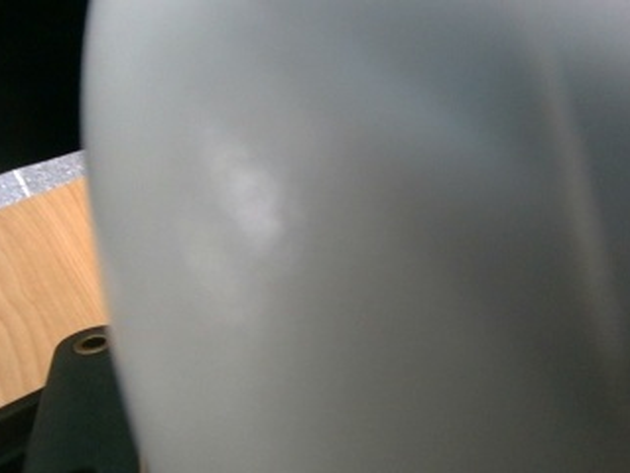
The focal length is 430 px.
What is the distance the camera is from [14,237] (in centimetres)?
40.4

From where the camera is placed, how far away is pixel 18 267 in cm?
38.2

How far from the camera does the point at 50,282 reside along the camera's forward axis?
37.2 centimetres

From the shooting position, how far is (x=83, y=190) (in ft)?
1.497

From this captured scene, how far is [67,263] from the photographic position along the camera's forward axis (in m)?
0.388

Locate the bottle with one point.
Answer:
(412, 237)
